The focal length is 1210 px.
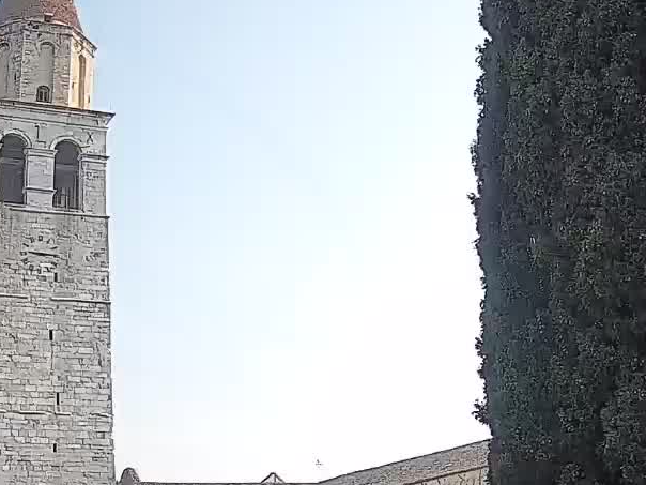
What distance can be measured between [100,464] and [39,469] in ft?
5.55

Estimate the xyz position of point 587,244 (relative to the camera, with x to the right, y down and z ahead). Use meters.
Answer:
(1.17, 0.02, 5.34)

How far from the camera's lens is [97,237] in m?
35.5

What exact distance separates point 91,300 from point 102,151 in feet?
14.5

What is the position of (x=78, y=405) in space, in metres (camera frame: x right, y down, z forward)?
(-6.89, 4.62, 34.07)

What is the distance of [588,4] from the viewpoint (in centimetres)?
579

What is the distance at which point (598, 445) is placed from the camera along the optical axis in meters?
5.21

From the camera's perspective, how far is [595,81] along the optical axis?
5.62 meters

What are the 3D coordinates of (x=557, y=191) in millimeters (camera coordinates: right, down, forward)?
(1110, -235, 5742)

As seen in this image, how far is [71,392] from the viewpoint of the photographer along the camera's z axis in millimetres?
34049

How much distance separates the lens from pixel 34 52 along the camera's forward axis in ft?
118

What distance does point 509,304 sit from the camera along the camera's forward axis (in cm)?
594

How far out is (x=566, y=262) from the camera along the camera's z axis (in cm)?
558

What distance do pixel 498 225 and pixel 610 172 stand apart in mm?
868

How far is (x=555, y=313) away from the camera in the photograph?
557 cm

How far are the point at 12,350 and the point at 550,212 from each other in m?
29.7
